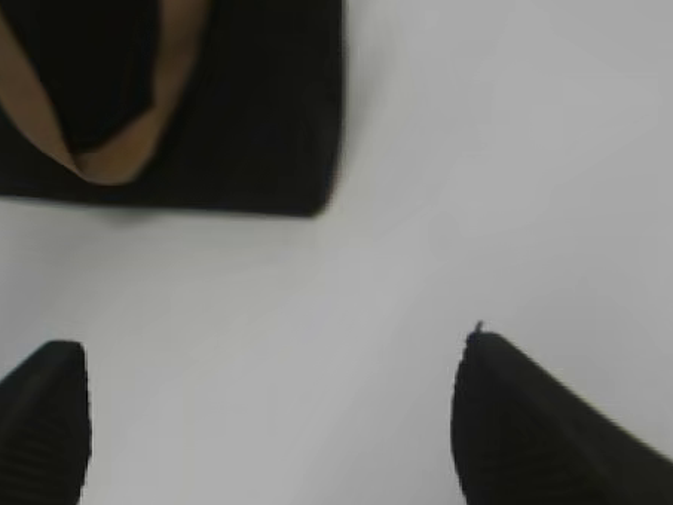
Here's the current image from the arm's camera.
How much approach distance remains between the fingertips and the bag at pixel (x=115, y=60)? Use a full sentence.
The bag at pixel (x=115, y=60) lies ahead of the gripper tips, along the gripper axis, by 26.9 cm.
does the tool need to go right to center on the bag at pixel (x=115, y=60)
Nope
